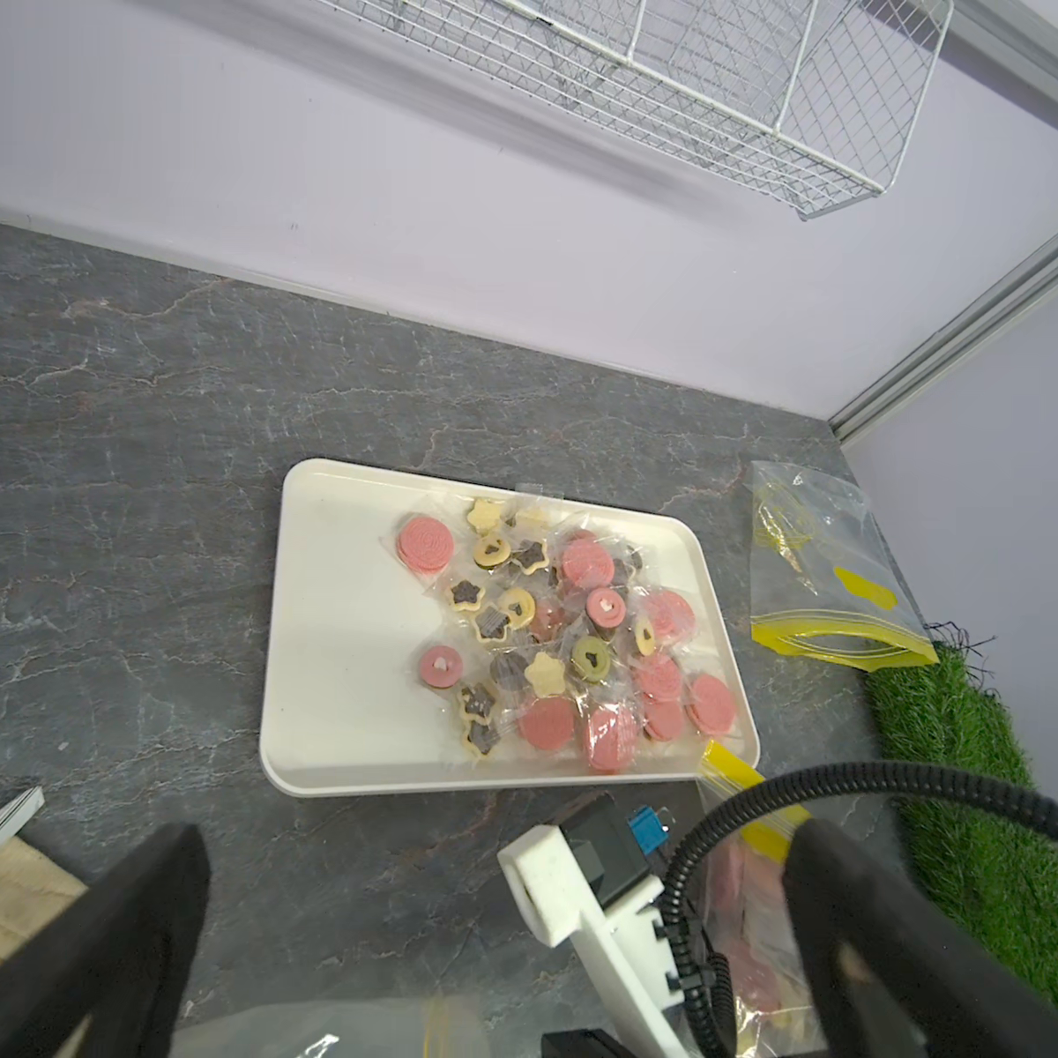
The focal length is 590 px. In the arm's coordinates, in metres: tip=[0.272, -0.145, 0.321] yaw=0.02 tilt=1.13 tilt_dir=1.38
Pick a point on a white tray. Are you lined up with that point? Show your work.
White tray: pixel (355, 729)
Going straight down, the gripper lands at: (255, 940)
Offset right in the picture ≈ 0.040 m
Offset up in the picture ≈ 0.109 m
Picture right, in the arm's axes = (cos(yaw), sin(yaw)) = (cos(0.02), sin(0.02)) = (1.000, 0.020)
Picture up, in the arm's axes = (-sin(yaw), cos(yaw)) = (-0.020, 1.000)
Move = offset right · picture right + offset up · picture up = 0.040 · (1.000, 0.020) + 0.109 · (-0.020, 1.000) = (0.038, 0.110) m
Target = tip + move = (0.272, -0.145) + (0.038, 0.110) = (0.310, -0.035) m
Length of the move = √(0.038² + 0.110²) = 0.116 m
Lined up (within 0.02 m)? 0.116 ≥ 0.02, so no
